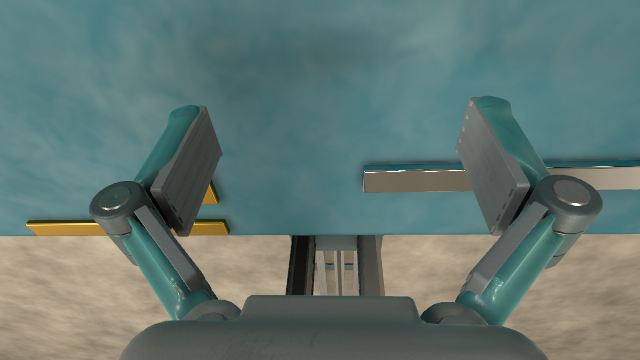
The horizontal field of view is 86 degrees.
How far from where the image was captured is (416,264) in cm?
189.1

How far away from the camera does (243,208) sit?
13.52 inches

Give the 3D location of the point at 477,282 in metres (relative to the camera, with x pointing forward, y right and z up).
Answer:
(0.075, 0.035, -0.023)

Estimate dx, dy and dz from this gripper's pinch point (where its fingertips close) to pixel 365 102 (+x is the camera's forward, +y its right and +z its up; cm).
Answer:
(11.6, 2.7, 3.6)

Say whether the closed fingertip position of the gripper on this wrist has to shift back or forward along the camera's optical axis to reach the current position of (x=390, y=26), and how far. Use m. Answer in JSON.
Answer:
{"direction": "forward", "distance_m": 0.077}

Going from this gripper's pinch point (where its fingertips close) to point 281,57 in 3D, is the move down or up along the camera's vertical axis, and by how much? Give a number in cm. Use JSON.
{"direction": "up", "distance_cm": 6.1}

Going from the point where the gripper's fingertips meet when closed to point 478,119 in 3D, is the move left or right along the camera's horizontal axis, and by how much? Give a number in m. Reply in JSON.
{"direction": "right", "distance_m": 0.048}

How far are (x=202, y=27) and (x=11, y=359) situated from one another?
4852mm

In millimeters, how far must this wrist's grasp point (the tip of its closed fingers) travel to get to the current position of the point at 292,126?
139

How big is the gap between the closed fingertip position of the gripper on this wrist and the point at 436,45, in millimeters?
127

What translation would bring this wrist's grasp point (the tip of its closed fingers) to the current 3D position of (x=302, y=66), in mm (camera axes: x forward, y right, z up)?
(98, -18, 56)

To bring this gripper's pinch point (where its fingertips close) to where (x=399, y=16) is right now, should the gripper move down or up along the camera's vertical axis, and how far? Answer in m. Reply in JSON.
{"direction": "up", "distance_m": 0.078}

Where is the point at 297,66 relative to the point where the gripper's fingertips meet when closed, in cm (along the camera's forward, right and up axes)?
(9.8, -2.1, 5.6)

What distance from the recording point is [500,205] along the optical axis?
10.0cm

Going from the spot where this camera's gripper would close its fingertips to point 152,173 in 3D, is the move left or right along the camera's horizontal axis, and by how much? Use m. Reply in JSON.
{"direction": "left", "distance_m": 0.057}

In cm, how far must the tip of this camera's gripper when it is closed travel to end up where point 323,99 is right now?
12.2

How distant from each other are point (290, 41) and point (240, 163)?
0.12 m

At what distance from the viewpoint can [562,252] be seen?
0.09 meters

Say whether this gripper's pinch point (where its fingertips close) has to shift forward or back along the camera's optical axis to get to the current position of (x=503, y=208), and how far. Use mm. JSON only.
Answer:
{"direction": "back", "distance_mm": 35}

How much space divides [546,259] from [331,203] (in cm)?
25.3
